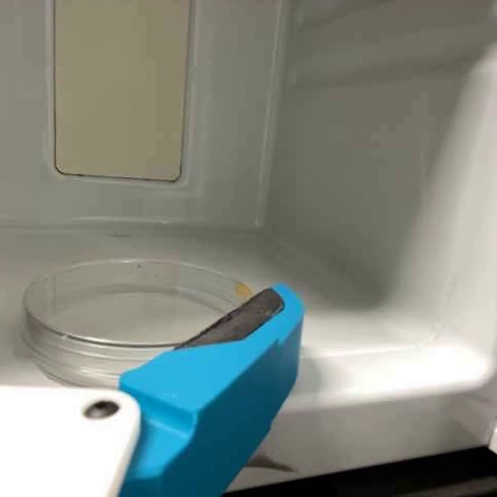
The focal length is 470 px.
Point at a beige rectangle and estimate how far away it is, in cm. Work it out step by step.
Position in the image: (120, 49)
Opposite edges: (55, 84), (185, 90)
Apparent span = √((185 − 55)² + (90 − 84)²) = 130 px
Actual span ≈ 9.7 cm
Distance from the camera = focal length × actual span / apparent span = 470 × 9.7 / 130 = 35.1 cm
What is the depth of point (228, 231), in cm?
40.3
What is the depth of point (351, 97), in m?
0.30
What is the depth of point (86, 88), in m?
0.36
